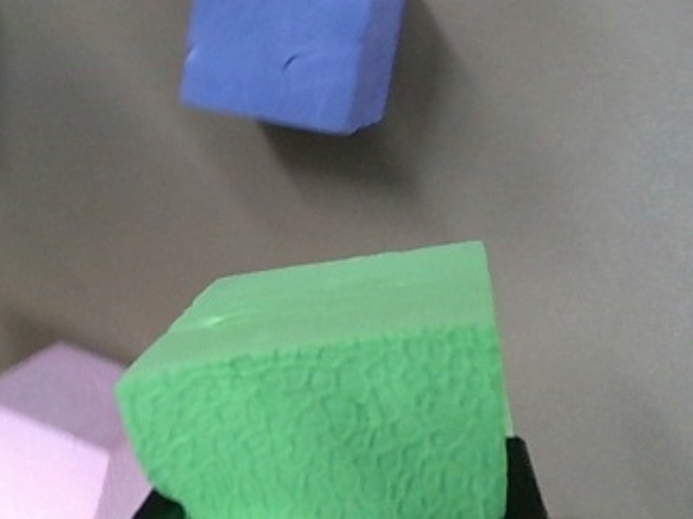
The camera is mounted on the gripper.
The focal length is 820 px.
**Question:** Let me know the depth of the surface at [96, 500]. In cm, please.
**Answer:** 33.0 centimetres

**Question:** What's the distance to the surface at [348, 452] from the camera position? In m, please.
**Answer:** 0.135 metres

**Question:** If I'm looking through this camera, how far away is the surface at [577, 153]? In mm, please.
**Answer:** 306 millimetres

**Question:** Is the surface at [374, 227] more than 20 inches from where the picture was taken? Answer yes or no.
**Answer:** no

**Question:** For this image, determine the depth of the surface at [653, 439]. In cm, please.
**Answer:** 32.4 centimetres

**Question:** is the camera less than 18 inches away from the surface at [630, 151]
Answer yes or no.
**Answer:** yes

